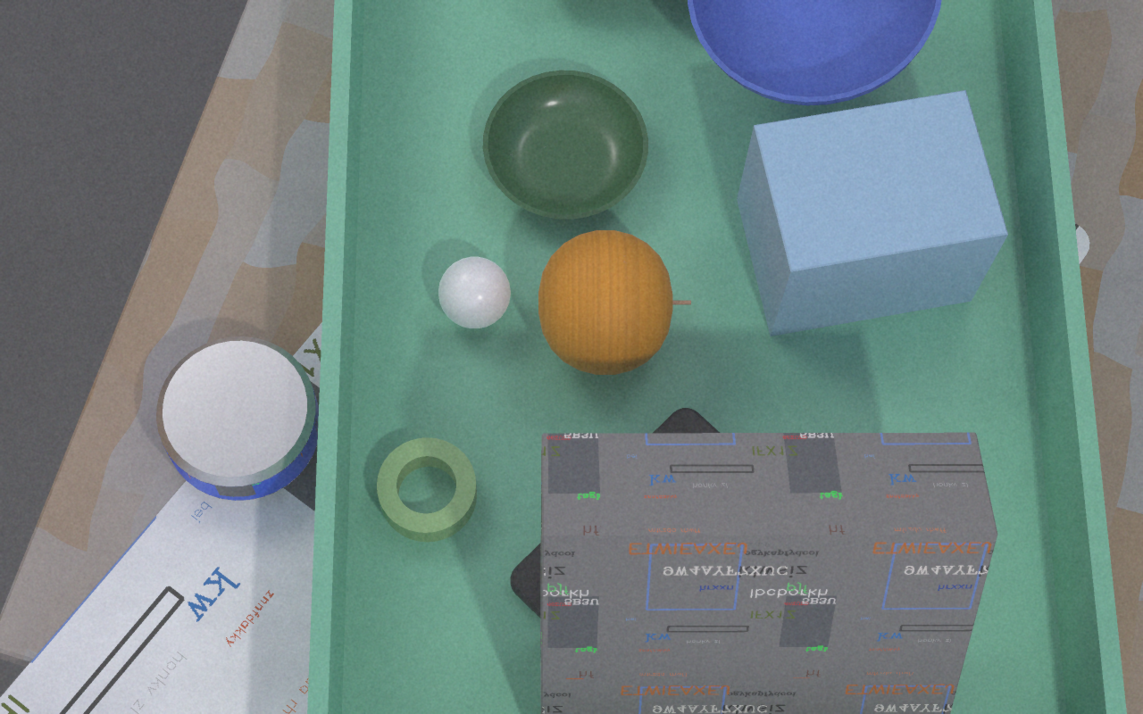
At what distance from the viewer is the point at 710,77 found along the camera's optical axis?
117.3 centimetres

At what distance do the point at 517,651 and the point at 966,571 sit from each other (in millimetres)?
255

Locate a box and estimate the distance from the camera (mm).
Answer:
[869, 212], 1040 mm

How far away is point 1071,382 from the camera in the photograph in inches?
40.81

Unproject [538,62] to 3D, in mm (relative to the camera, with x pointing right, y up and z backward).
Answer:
(-20, 174, -1174)

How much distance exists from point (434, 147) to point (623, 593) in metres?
0.34

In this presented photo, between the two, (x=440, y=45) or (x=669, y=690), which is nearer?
(x=669, y=690)

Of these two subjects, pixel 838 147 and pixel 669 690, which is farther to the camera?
pixel 838 147

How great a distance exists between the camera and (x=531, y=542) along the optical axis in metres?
1.07

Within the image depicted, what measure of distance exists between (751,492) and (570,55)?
0.36 meters

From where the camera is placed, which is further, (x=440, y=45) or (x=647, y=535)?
(x=440, y=45)

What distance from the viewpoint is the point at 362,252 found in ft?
3.71

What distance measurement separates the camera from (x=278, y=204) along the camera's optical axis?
114.3 cm

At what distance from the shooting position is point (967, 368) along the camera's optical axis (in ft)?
3.65

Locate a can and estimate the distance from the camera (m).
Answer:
(238, 418), 1.060 m

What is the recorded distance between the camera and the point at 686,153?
1.16 meters

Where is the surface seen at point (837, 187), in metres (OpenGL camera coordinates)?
(0.139, 0.089, -1.045)

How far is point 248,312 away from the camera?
1119 mm

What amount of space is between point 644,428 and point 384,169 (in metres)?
0.22
